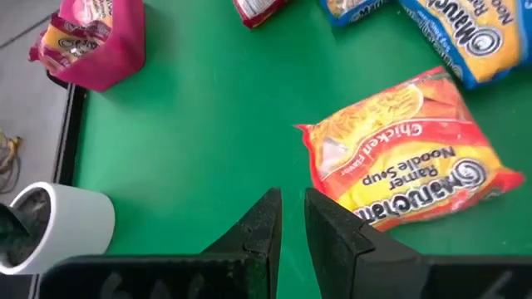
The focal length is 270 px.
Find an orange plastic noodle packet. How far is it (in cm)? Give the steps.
Location: (407, 166)
Edge pixels: (381, 92), (434, 217)
Apparent span = sqrt((434 - 381)^2 + (217 - 92)^2) = 136 px
True span ≈ 10.6 cm
Depth = focal length * true span / apparent span = 270 * 10.6 / 136 = 21.0 cm
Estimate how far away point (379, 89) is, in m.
0.26
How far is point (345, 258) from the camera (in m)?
0.06
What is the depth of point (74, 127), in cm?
43.3
